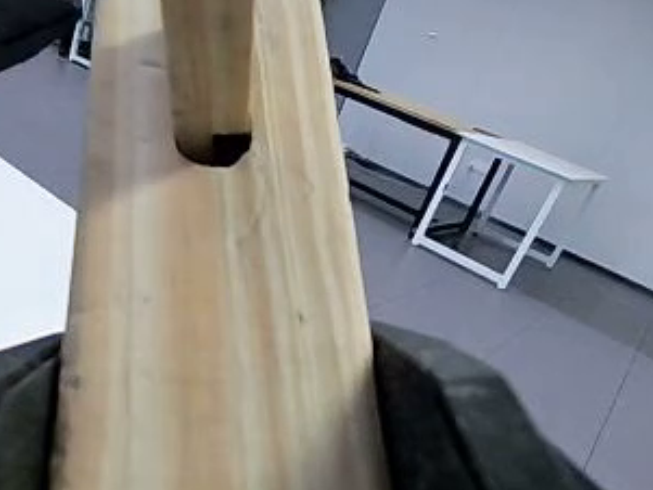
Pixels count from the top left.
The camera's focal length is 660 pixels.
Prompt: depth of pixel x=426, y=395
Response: Roughly 7.4 cm from the viewpoint.

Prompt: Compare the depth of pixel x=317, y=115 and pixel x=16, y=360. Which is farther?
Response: Pixel x=317, y=115 is farther.

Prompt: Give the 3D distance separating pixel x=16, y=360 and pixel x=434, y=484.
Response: Roughly 5.0 cm in a straight line.

